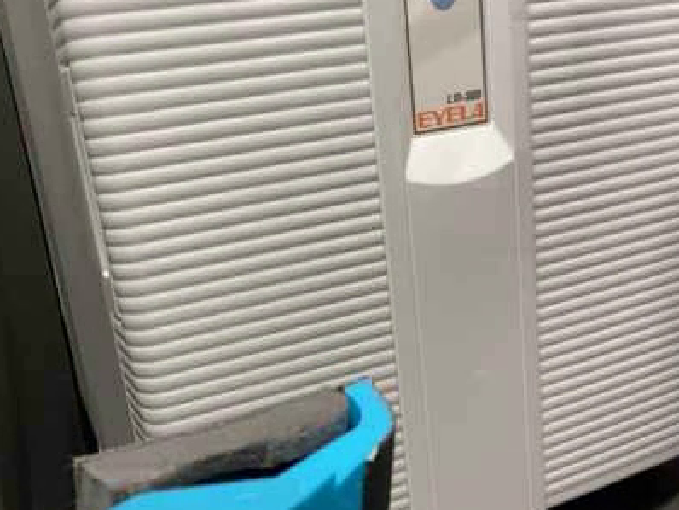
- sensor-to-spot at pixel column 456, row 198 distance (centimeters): 36.0
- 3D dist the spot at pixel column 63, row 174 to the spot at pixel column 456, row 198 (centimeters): 18.5
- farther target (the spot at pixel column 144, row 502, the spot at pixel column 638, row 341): spot at pixel column 638, row 341
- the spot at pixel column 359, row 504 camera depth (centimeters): 10.9
